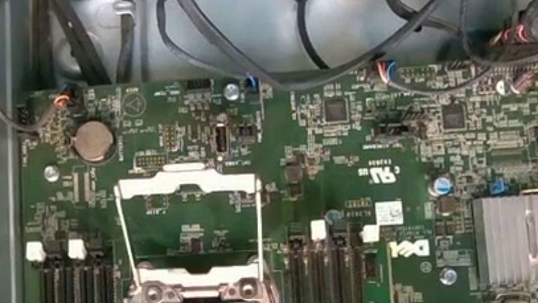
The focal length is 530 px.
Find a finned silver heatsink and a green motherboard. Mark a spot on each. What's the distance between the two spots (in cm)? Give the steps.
Finned silver heatsink: at (528, 234), depth ≈ 24.5 cm
Green motherboard: at (384, 184), depth ≈ 26.0 cm
Difference across the image ≈ 6.8 cm
Depth difference = 26.0 - 24.5 = 1.5 cm
Distance = √(difference across the image² + depth difference²) = √(6.8² + 1.5²) = 7.0 cm
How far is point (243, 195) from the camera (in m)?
0.262
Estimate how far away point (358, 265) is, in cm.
24.9
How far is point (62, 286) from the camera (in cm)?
26.0
